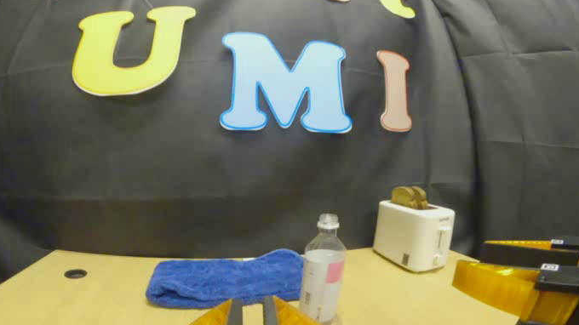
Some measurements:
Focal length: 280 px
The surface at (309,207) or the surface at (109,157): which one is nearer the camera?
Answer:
the surface at (109,157)
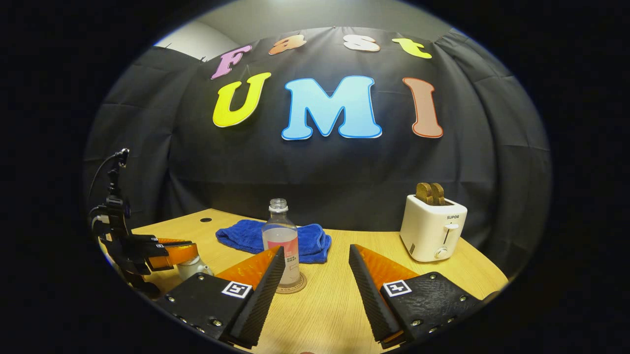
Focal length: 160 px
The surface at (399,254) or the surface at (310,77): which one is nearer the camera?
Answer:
the surface at (399,254)
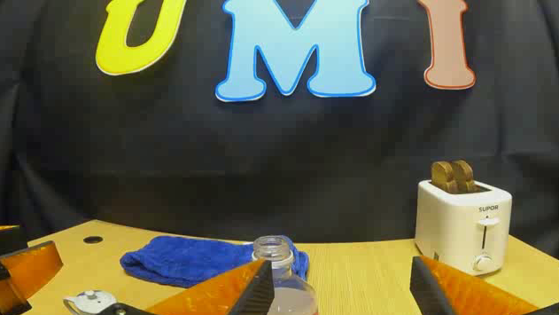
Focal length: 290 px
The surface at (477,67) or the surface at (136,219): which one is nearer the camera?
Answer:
the surface at (477,67)
